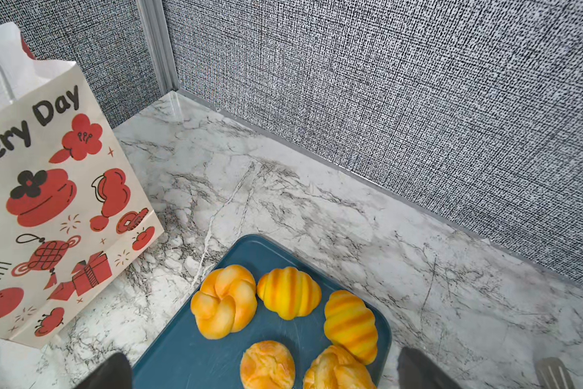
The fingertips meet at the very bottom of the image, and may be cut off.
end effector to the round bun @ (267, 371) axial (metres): 0.155
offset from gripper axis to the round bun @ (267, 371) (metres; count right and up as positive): (0.002, -0.218)
